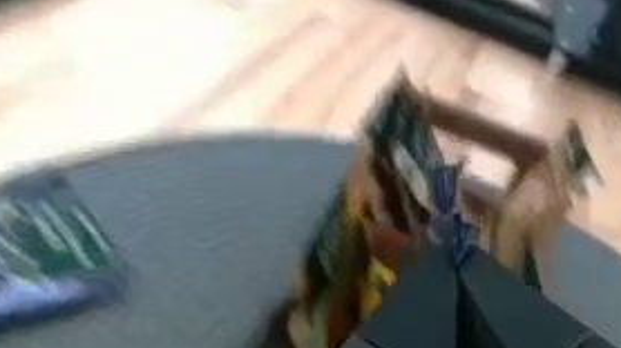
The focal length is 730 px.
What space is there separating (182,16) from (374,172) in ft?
0.861

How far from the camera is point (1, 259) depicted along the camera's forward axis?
0.247m

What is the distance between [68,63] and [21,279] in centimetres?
16.4

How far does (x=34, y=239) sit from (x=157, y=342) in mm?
58

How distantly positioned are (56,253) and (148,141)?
0.292 feet

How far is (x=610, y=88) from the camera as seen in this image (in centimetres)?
56.5

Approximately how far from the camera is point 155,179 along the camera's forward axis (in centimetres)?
31.4

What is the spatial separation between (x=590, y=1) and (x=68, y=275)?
0.586 metres

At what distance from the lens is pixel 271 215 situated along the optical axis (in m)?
0.316

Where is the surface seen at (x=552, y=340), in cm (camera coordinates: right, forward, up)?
(2.5, 7.2, -1.7)

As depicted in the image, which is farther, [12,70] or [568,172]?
[12,70]

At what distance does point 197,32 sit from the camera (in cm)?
44.7

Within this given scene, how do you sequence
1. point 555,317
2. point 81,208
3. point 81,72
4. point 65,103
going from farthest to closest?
point 81,72
point 65,103
point 81,208
point 555,317

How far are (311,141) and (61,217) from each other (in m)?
0.138

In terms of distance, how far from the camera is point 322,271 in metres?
0.189

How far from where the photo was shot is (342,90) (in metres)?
0.438

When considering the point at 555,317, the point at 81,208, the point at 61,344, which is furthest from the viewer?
the point at 81,208

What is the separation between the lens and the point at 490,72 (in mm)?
531

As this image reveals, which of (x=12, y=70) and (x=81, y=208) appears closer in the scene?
(x=81, y=208)

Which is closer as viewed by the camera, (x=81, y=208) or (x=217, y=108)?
(x=81, y=208)

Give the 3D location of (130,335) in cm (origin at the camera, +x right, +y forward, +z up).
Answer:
(-5.8, 24.4, -5.3)

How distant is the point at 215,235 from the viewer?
296mm

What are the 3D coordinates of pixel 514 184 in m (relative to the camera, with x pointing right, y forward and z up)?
(0.085, 0.294, -0.004)
